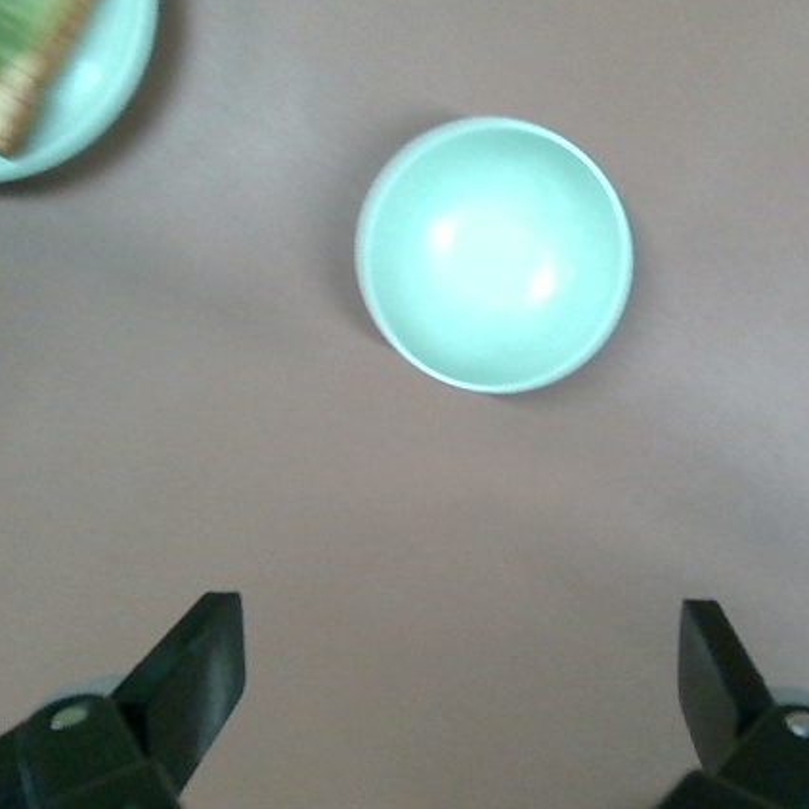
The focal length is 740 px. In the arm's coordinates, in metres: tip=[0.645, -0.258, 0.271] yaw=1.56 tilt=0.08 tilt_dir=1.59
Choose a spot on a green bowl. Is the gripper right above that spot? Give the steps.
Green bowl: at (492, 245)
Spot straight below the gripper: (454, 425)
Offset right in the image: about 0.023 m
Offset up in the image: about 0.103 m
Image right, in the arm's axes = (cos(yaw), sin(yaw)) = (cos(1.56), sin(1.56)) = (0.011, 1.000)
Image up, in the arm's axes = (-sin(yaw), cos(yaw)) = (-1.000, 0.011)
Move = offset right * image right + offset up * image up = 0.023 * (0.011, 1.000) + 0.103 * (-1.000, 0.011) = (-0.103, 0.024) m
Goal = tip + move = (0.645, -0.258) + (-0.103, 0.024) = (0.542, -0.234) m
Distance to move = sqrt((-0.103)^2 + 0.024^2) = 0.106 m
Lined up (within 0.02 m)? 0.106 >= 0.02, so no
